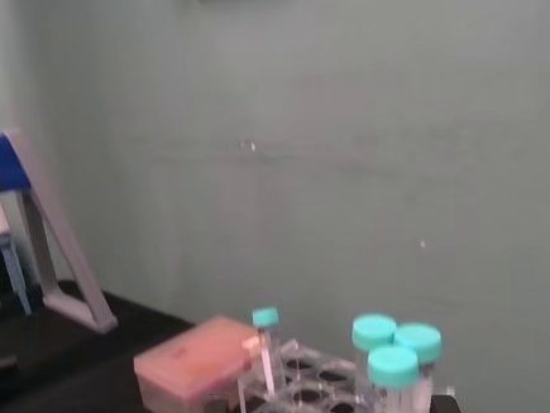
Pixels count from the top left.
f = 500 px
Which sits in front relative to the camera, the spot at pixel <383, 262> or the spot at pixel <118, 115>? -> the spot at pixel <383, 262>
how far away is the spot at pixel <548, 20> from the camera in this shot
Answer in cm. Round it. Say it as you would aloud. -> fifty-seven centimetres
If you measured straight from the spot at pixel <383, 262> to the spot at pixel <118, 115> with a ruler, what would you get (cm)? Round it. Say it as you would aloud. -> seventy-two centimetres
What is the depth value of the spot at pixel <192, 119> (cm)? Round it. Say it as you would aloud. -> one hundred centimetres
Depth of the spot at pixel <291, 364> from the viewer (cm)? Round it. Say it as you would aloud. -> forty-four centimetres
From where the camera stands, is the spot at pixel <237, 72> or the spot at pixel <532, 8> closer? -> the spot at pixel <532, 8>
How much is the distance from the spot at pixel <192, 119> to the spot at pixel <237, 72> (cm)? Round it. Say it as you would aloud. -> sixteen centimetres
